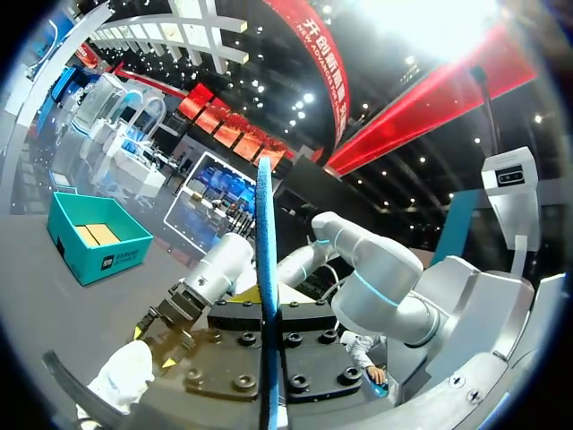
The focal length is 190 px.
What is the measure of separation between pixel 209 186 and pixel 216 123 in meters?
2.306

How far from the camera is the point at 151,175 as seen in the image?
4.103 m

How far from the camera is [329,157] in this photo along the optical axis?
553.9 centimetres

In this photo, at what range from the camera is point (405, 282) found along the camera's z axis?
10.41 inches

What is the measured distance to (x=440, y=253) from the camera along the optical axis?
5.726 ft

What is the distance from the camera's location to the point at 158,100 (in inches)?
153.01

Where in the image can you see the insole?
(265, 233)

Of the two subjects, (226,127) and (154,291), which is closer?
(154,291)

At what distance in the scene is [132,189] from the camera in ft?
10.900

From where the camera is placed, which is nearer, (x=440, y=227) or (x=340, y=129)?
(x=340, y=129)

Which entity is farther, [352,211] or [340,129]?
[340,129]

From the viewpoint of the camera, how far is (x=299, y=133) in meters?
5.975

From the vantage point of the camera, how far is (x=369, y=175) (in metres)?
5.737

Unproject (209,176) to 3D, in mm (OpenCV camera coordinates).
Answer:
(-2386, -1258, 5973)

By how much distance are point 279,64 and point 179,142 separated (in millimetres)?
4193

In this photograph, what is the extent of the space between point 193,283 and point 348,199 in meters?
2.337

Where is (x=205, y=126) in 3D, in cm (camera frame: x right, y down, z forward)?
(-262.6, -308.1, 579.7)

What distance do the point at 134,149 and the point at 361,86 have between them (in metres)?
6.014
